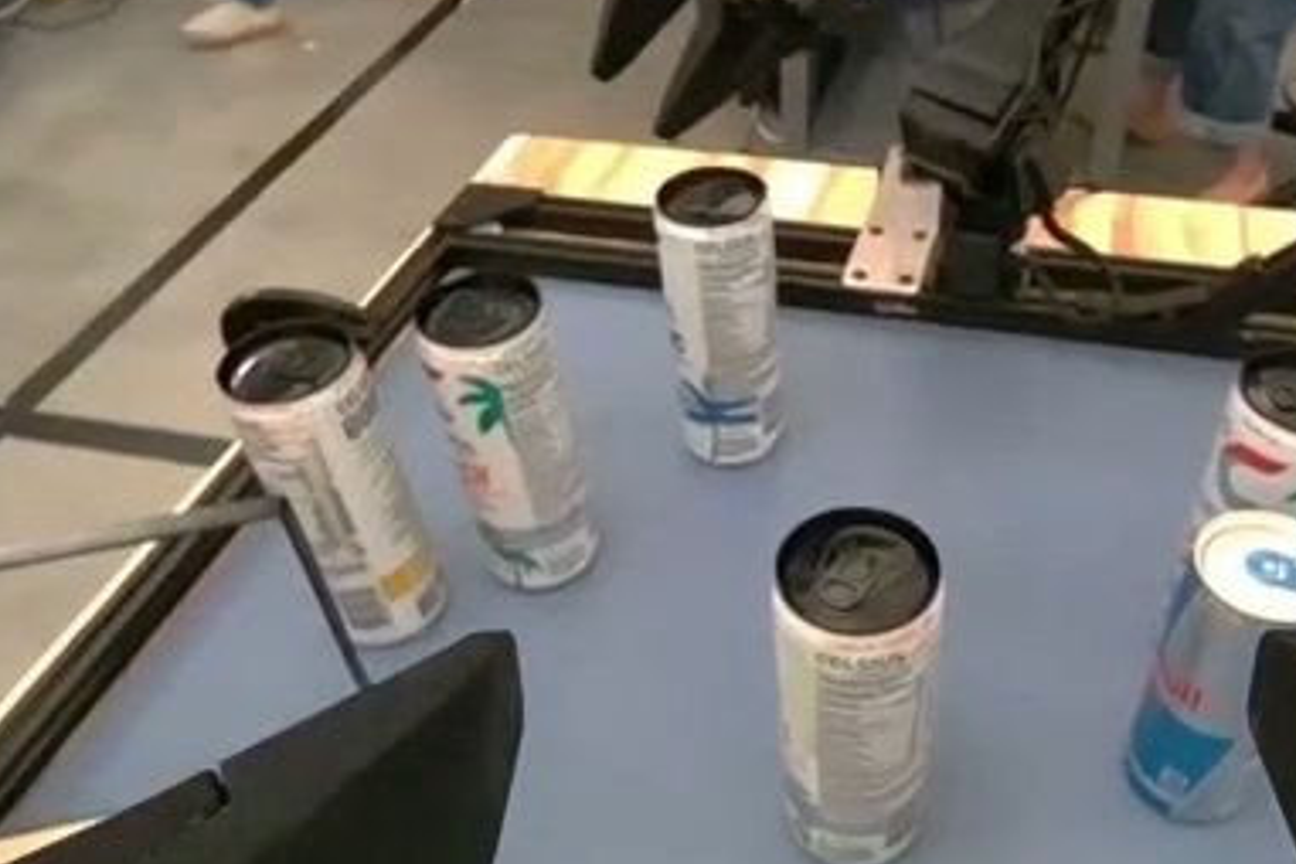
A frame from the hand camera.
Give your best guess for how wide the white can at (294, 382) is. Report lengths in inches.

1.9 in

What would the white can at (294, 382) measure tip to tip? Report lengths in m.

0.156 m

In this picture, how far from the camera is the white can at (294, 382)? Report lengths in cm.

43.8 cm

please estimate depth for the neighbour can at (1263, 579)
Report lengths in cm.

37.2 cm

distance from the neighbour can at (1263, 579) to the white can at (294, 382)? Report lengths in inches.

14.6 in

